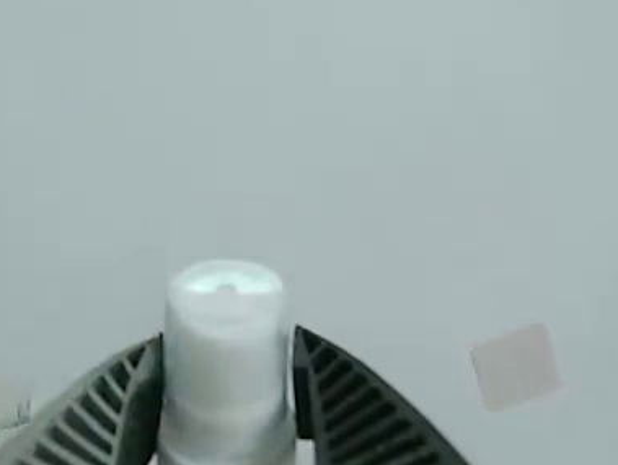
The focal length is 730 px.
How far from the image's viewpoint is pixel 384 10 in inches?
20.33

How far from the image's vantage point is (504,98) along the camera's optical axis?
21.03 inches

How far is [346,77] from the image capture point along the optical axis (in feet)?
1.698

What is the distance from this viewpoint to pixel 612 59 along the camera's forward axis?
54.4 cm

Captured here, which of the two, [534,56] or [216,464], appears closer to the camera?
[216,464]

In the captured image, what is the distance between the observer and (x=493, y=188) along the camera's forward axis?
1.781ft

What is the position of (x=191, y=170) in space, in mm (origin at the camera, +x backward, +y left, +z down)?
(-506, 81, -43)

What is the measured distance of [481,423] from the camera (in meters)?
0.577

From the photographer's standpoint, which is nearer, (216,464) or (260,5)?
(216,464)

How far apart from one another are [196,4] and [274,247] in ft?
0.566

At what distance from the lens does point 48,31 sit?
1.561 feet

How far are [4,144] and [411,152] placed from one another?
27.9 cm

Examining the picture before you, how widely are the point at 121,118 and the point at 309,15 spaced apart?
0.144 metres

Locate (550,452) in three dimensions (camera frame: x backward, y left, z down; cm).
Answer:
(-58.8, -19.1, 17.5)

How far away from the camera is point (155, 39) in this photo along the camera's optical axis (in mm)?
488

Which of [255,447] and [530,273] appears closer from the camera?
[255,447]

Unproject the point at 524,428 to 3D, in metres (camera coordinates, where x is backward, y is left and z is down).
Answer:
(-0.583, -0.169, 0.154)

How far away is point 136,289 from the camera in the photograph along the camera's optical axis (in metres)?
0.512

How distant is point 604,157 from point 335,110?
0.655 feet

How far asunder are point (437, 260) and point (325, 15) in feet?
0.625

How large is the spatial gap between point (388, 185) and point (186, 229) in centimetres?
14.7
